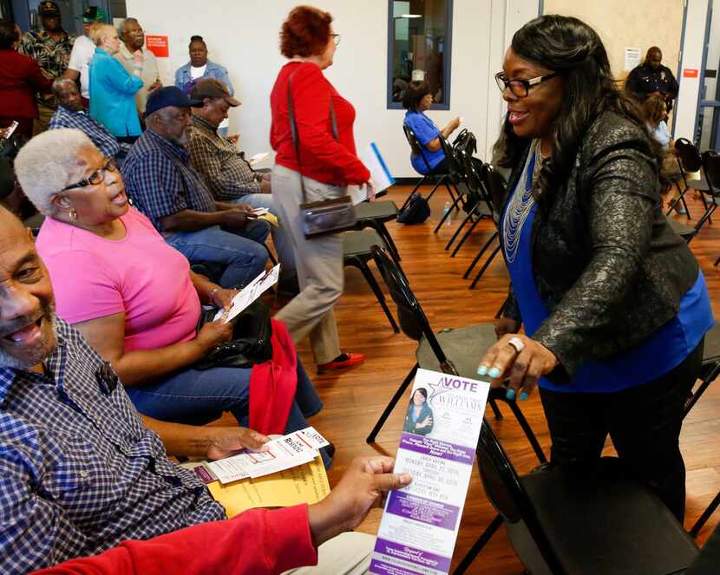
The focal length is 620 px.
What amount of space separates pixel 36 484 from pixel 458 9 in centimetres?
834

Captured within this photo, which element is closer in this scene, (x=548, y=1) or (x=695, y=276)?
(x=695, y=276)

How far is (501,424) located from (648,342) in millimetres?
1369

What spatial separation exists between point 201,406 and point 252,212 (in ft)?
6.28

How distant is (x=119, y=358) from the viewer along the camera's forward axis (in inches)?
65.4

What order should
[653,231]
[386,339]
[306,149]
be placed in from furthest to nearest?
[386,339] → [306,149] → [653,231]

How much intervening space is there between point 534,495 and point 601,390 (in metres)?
0.29

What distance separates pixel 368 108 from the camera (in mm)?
8195

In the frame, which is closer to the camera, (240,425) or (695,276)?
(695,276)

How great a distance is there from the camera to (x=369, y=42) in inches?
312

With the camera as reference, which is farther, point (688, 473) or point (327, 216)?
point (327, 216)

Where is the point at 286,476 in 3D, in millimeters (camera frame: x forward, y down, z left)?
(1420, 436, 169)

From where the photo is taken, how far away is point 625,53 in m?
8.73

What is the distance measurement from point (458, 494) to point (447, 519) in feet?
0.12

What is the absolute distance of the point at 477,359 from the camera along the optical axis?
2.17m

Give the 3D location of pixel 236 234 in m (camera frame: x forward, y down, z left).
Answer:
(3.81, -0.33, 0.76)

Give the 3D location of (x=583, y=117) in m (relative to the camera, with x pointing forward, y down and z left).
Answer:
(1.25, -0.34, -0.45)

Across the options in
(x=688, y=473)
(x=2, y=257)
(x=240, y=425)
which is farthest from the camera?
(x=688, y=473)

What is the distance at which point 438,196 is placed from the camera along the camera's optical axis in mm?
7691

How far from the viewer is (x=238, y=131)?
7.96m

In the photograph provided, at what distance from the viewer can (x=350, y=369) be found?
320 cm

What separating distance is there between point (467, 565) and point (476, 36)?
25.8ft

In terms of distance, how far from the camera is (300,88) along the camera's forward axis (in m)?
2.64
